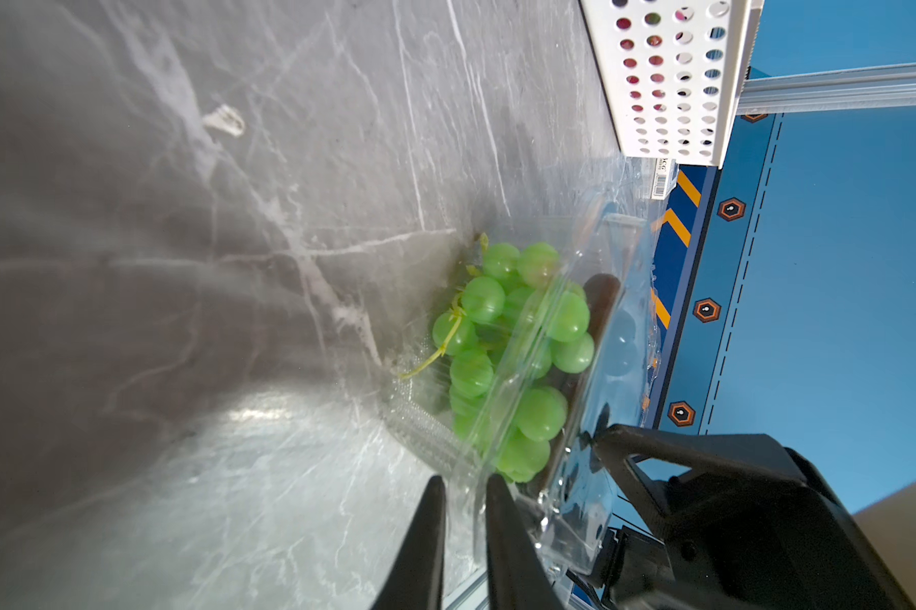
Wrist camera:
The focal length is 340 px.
1. Would a 7.8 centimeters advance of the TCP along its approach vector fall short of the white perforated basket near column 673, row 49? True or false?
true
2. How far across, left or right, is the white perforated basket from the jaws? Tell me briefly.
Maybe 12.4 centimeters to the right.
